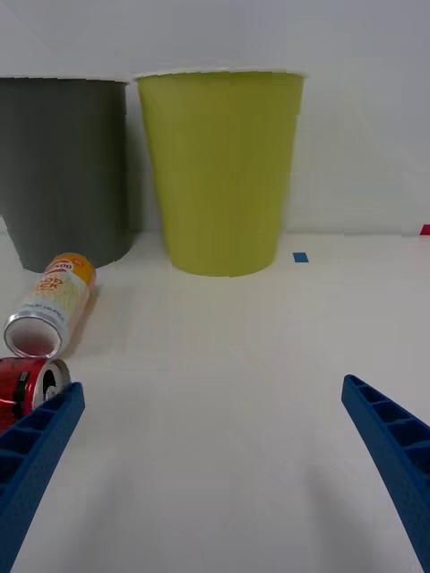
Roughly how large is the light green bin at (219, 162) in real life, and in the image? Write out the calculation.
Physical size ≈ 22.4 cm
Edges: (220, 72), (220, 275)
Size in the image = 275 − 72 = 203 px
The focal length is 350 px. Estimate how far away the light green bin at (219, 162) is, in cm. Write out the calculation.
Distance = focal length × physical size / size in the image = 350 × 22.4 / 203 = 38.6 cm
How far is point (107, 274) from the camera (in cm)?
46.6
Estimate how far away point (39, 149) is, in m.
0.385
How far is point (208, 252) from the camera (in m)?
0.439
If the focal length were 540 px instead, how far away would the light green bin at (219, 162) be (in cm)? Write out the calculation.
Distance = focal length × physical size / size in the image = 540 × 22.4 / 203 = 59.6 cm
